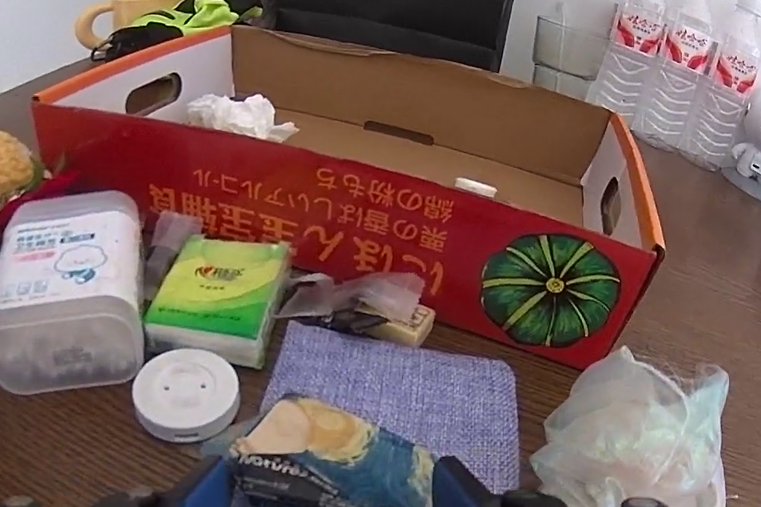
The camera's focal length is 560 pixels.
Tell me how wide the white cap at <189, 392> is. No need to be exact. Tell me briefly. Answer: Just about 0.04m.
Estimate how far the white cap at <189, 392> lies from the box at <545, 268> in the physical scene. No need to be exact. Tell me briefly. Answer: Best guess: 0.15m.
